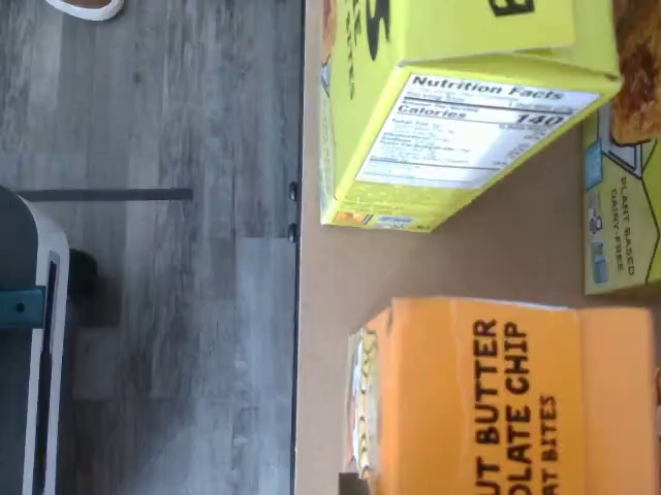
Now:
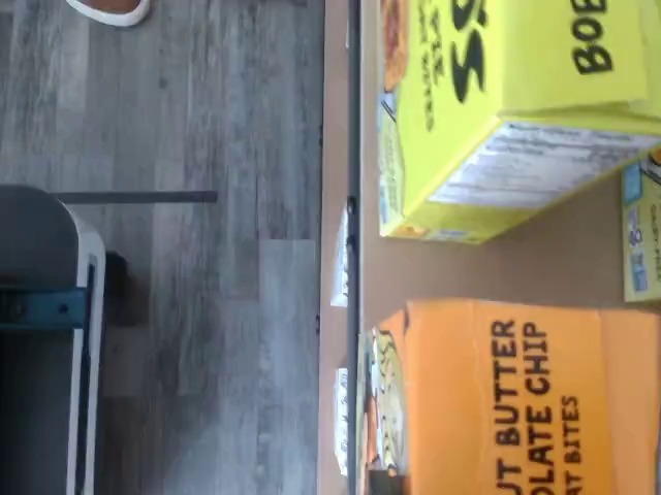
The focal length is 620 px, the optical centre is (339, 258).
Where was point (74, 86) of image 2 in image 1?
[46, 80]
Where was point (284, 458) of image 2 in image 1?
[260, 462]
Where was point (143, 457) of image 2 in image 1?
[114, 462]
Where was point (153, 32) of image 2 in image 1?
[128, 26]
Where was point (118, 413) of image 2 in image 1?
[88, 416]
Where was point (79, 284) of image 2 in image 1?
[38, 282]
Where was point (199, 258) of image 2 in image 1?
[174, 257]
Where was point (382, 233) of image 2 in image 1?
[322, 221]
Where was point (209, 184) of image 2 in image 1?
[184, 181]
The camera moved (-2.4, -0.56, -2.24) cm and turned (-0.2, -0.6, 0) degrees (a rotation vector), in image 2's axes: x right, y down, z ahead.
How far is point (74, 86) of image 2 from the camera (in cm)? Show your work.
Same point in image 1: (46, 80)
Lens distortion: small
With the camera's turn undone = (46, 80) rotated by (0.2, 0.6, 0) degrees = (54, 79)
Shift in x = 54 - 74 = -20 px
Pixels from centre = 54 - 339 = -285 px
Depth = (focal length * move right - pixels from centre * move ahead) / shift = (620 * (-2.4) - (-285) * (-2.24)) / (-20) = (-1488 - 638.4) / (-20) = -2126.4 / (-20) = 106.3 cm
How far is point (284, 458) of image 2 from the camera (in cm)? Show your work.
Same point in image 1: (260, 462)
Lens distortion: small
With the camera's turn undone = (260, 462) rotated by (0.2, 0.6, 0) degrees = (267, 459)
Shift in x = 267 - 284 = -17 px
Pixels from centre = 267 - 339 = -72 px
Depth = (focal length * move right - pixels from centre * move ahead) / shift = (620 * (-2.4) - (-72) * (-2.24)) / (-17) = (-1488 - 161.28) / (-17) = -1649.28 / (-17) = 97.0 cm
